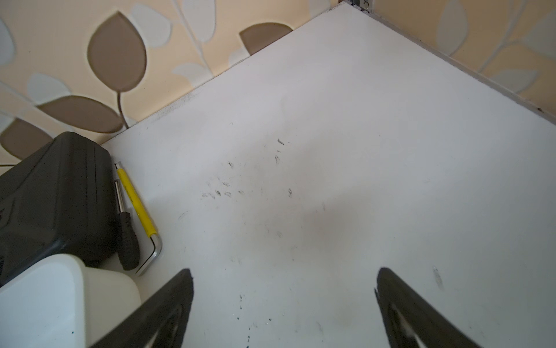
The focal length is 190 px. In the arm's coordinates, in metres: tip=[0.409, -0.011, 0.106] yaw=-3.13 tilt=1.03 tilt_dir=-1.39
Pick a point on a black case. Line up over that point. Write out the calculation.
Black case: pixel (56, 190)
Spot straight below the gripper: (311, 288)
Offset right in the picture ~ -0.271 m
Offset up in the picture ~ 0.086 m
Picture right, in the arm's axes = (cos(yaw), sin(yaw)) = (cos(-3.13), sin(-3.13)) = (-1.000, -0.012)
Picture up, in the arm's axes = (-sin(yaw), cos(yaw)) = (0.012, -1.000)
Move = offset right * picture right + offset up * picture up = -0.271 * (-1.000, -0.012) + 0.086 * (0.012, -1.000) = (0.272, -0.083) m
Target = tip + move = (0.409, -0.011) + (0.272, -0.083) = (0.681, -0.094) m
Distance to move = sqrt(0.272**2 + (-0.083)**2) = 0.284 m
Lined up already (within 0.02 m)? 0.284 >= 0.02, so no
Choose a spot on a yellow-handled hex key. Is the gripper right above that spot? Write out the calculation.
Yellow-handled hex key: pixel (140, 209)
Spot straight below the gripper: (311, 288)
Offset right in the picture ~ -0.214 m
Offset up in the picture ~ 0.080 m
Picture right, in the arm's axes = (cos(yaw), sin(yaw)) = (cos(-3.13), sin(-3.13)) = (-1.000, -0.012)
Picture up, in the arm's axes = (-sin(yaw), cos(yaw)) = (0.012, -1.000)
Move = offset right * picture right + offset up * picture up = -0.214 * (-1.000, -0.012) + 0.080 * (0.012, -1.000) = (0.215, -0.077) m
Target = tip + move = (0.409, -0.011) + (0.215, -0.077) = (0.624, -0.088) m
Distance to move = sqrt(0.215**2 + (-0.077)**2) = 0.228 m
Lined up (within 0.02 m)? 0.228 >= 0.02, so no
